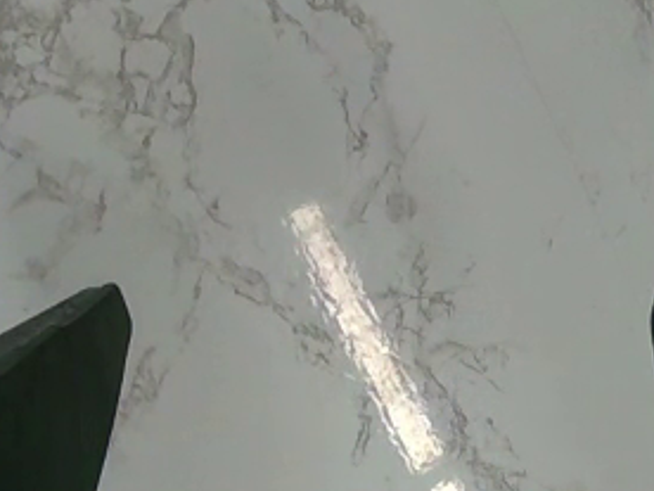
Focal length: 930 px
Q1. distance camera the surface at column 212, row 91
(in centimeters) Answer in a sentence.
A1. The surface at column 212, row 91 lies at roughly 34.3 centimeters from the camera.

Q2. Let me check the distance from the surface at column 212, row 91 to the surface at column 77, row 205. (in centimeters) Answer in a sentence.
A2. The actual distance between the surface at column 212, row 91 and the surface at column 77, row 205 is close to 6.3 centimeters.

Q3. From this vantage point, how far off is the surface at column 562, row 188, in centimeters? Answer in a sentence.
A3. The camera sees the surface at column 562, row 188 at a depth of 38.3 centimeters.

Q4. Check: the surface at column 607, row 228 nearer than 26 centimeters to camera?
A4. no

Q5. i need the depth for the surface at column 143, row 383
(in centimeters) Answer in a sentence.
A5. Relative to the camera, the surface at column 143, row 383 sits at a depth of 33.3 centimeters.

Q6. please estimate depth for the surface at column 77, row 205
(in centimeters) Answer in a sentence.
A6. By my estimate, the surface at column 77, row 205 is 32.9 centimeters from the camera.

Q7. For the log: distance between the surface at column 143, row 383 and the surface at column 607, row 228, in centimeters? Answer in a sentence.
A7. The straight-line distance between the surface at column 143, row 383 and the surface at column 607, row 228 is 19.9 centimeters.

